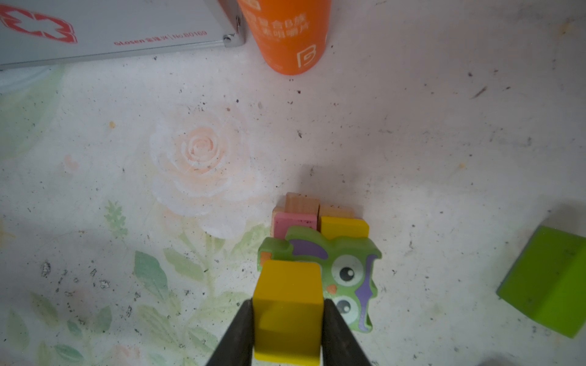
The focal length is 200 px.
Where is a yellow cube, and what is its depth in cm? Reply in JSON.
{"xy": [287, 299], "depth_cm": 8.7}
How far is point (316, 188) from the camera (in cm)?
17.3
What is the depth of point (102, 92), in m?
0.184
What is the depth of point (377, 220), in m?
0.171
